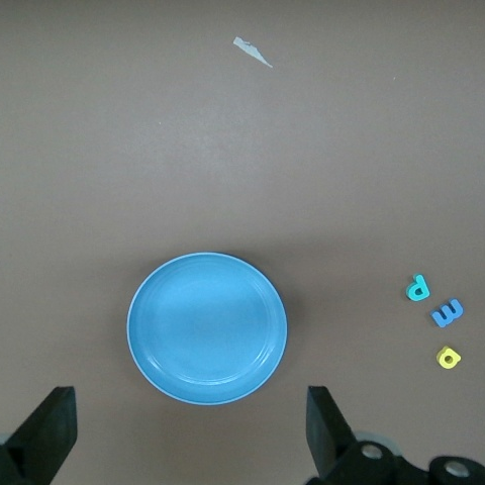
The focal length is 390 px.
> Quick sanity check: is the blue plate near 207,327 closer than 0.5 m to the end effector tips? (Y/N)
Y
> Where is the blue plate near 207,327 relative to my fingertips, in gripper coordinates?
left: 0.003 m, then down: 0.070 m, then forward: 0.332 m
